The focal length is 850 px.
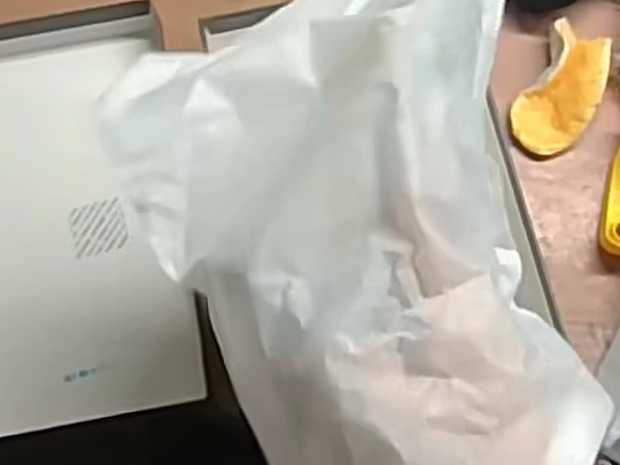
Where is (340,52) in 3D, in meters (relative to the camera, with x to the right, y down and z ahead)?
(0.014, -0.079, 0.377)

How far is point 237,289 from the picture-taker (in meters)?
0.350

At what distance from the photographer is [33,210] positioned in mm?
630

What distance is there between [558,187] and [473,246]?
0.906 feet

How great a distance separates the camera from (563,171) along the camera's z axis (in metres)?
0.629

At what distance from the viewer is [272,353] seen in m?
0.343

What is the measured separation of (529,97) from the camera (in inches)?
24.74

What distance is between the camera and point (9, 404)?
58.9 cm

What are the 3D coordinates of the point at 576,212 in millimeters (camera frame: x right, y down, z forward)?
(195, -14, 614)

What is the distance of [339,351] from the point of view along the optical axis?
13.03 inches

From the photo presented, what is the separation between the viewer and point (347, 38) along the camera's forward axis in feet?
1.240

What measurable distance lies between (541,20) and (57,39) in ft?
1.207

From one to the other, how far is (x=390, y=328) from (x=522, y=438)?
0.070 m

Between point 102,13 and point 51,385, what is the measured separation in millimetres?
278

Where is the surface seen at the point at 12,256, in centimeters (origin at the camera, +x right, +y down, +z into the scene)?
(-21.3, 1.8, 62.2)

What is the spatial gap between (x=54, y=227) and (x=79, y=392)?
0.121m

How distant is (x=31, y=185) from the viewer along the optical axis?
633mm

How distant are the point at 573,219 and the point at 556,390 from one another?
0.925ft
